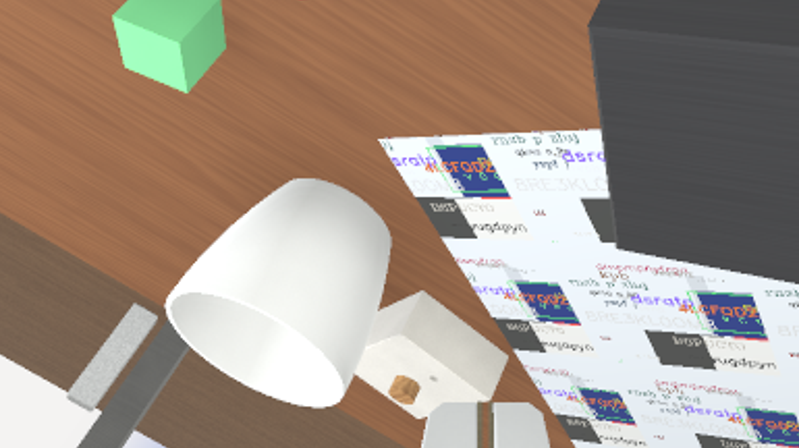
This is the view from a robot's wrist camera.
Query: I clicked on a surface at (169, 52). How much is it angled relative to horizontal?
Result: 1°
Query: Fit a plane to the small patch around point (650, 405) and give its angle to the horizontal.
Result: 0°
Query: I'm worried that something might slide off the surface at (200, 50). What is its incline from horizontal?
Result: 90°
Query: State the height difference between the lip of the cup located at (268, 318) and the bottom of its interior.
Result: 2.7 inches
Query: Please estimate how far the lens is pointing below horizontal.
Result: 31°
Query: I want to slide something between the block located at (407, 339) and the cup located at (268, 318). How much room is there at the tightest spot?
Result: 0.7 inches
